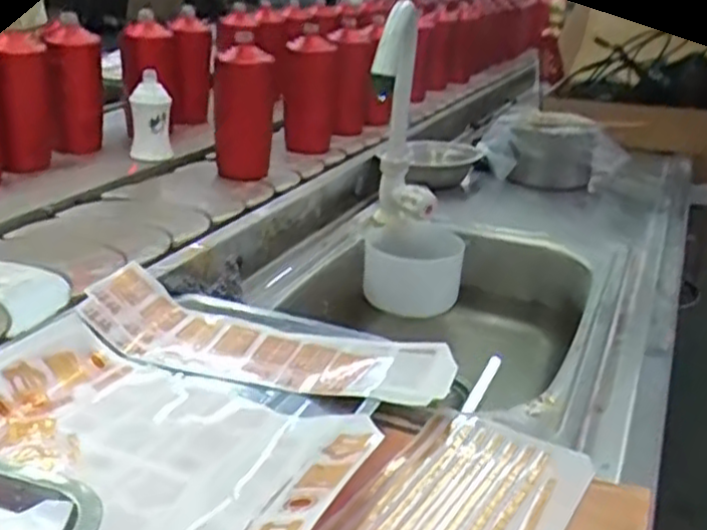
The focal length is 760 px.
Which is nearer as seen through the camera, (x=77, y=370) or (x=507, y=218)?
(x=77, y=370)

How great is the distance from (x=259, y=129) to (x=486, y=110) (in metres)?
0.790

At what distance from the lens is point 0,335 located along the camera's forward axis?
24.43 inches

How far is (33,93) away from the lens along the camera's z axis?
99.4cm

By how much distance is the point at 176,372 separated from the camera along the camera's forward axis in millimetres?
620

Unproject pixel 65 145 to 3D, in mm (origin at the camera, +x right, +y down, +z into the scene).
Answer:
(-408, -170, 1074)

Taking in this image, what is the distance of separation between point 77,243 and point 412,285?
1.232ft

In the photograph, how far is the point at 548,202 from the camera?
3.553ft

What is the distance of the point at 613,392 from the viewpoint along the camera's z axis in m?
0.619

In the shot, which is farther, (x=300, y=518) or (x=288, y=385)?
(x=288, y=385)

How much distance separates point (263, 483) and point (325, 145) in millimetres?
787

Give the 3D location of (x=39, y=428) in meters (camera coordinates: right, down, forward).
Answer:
(-0.227, 0.118, 0.547)

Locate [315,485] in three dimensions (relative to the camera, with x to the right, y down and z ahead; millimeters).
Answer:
(-23, 135, 464)

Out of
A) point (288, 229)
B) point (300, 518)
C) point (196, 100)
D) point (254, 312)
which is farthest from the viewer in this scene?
point (196, 100)

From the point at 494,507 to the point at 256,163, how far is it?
651 millimetres

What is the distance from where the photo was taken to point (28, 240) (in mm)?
808

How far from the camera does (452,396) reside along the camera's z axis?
0.819 m

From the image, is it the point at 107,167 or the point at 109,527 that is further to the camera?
the point at 107,167

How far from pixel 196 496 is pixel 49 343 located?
20.9cm

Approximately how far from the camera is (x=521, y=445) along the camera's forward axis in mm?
544

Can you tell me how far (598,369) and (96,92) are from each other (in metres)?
0.798

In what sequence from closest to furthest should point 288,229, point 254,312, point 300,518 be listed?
point 300,518, point 254,312, point 288,229

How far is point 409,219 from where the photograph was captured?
0.959m
